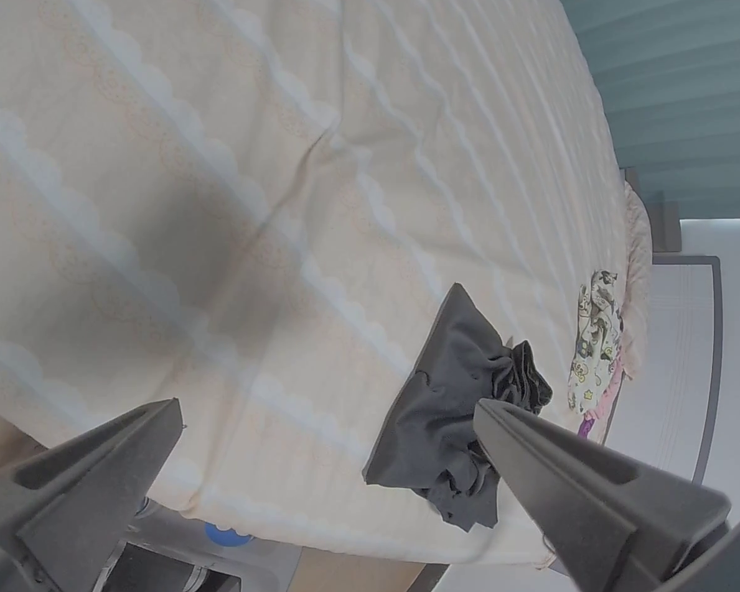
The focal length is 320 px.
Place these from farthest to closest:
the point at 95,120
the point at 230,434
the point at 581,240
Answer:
the point at 581,240
the point at 230,434
the point at 95,120

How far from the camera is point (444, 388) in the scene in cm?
29.1

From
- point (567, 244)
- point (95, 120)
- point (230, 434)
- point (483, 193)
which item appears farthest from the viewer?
point (567, 244)

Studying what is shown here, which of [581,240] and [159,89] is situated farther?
[581,240]

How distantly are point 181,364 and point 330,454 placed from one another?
0.441 ft

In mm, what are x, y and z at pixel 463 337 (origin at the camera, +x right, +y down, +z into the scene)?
(90, 41, 313)

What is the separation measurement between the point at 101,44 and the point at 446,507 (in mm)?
481

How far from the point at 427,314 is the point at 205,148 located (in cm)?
22.7

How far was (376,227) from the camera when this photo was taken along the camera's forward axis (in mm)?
241

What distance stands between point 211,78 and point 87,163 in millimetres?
88

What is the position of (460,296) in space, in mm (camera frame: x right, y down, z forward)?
(89, 1, 318)

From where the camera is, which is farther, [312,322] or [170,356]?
[312,322]

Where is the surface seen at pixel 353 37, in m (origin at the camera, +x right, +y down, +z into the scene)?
(-0.007, -0.206, 0.210)

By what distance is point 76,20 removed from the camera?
0.088m

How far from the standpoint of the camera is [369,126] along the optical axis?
8.94 inches

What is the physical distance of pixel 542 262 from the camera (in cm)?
48.4

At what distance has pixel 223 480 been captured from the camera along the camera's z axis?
18.2 centimetres

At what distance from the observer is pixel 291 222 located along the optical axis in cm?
19.1

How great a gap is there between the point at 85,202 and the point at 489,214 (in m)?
0.373

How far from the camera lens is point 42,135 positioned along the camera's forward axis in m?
0.095

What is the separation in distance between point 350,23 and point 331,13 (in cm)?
2.2

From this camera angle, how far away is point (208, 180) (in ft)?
0.518

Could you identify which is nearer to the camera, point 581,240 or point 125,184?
point 125,184
